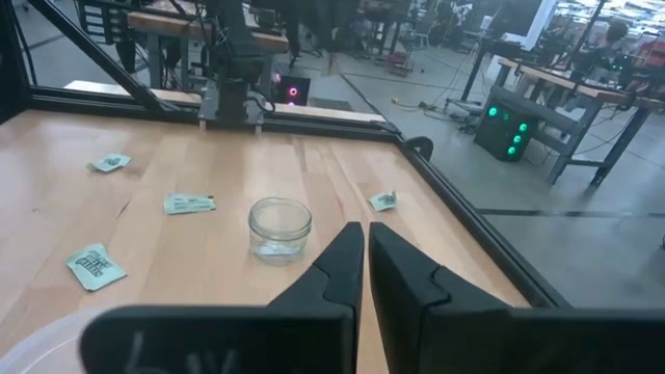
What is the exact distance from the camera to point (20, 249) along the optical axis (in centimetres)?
33.2

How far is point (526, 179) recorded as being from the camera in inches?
123.19

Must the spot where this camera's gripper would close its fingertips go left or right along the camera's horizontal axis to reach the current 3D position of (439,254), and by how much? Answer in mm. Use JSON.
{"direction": "right", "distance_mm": 137}

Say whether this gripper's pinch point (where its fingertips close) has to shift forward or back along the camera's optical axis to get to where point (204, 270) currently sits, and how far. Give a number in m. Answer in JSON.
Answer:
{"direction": "forward", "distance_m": 0.247}

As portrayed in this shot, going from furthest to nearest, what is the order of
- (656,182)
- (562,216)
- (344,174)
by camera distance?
(656,182)
(562,216)
(344,174)

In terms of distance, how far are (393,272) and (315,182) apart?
487 millimetres

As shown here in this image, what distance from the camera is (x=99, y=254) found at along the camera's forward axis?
1.127 ft

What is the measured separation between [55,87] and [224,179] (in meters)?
0.417

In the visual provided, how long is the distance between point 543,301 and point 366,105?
11.531ft

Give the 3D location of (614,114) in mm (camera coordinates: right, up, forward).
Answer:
(2891, 730, 3398)

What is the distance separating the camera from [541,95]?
138.38 inches

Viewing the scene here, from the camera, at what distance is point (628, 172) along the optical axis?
3.661 meters

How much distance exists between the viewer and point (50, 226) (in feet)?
1.197

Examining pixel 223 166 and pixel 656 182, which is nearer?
pixel 223 166

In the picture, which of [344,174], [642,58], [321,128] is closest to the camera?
[344,174]

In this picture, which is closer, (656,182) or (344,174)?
(344,174)

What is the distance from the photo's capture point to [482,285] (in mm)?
419

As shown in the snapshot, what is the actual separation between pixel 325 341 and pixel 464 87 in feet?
16.073

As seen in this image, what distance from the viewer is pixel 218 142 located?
24.26 inches

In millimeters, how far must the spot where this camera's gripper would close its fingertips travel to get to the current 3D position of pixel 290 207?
304

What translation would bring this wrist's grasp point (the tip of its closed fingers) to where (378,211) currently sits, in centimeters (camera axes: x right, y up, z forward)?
(6.3, -2.1, 41.6)

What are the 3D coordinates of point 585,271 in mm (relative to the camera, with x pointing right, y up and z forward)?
(1561, -525, 2046)

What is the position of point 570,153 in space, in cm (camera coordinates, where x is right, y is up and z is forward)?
(224.9, 31.0, 313.0)

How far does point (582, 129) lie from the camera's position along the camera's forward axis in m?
2.982

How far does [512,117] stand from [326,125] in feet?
10.795

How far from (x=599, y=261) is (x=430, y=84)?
311.5 centimetres

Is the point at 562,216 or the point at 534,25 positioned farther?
the point at 534,25
